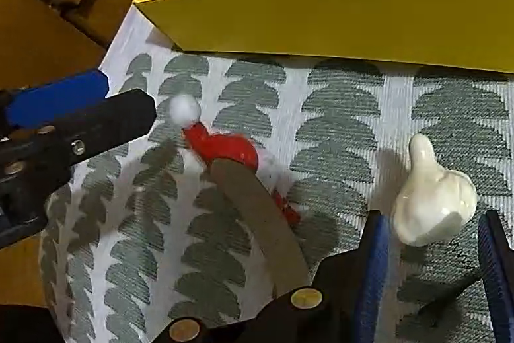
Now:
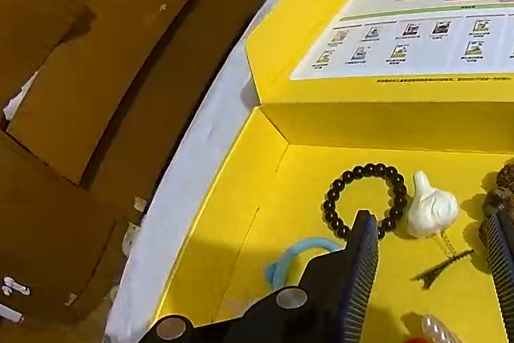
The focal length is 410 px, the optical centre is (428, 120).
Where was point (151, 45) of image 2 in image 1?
out of view
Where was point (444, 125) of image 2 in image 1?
out of view
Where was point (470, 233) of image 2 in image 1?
out of view
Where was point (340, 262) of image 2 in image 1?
on the gripper
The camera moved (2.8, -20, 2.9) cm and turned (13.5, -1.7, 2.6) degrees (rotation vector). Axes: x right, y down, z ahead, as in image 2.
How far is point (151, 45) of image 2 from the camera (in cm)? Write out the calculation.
Match in image 1: out of view, so can't triangulate
Depth ~ 82.7 cm
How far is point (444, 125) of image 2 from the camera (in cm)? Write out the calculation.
Match in image 1: out of view, so can't triangulate
Depth ~ 28.6 cm
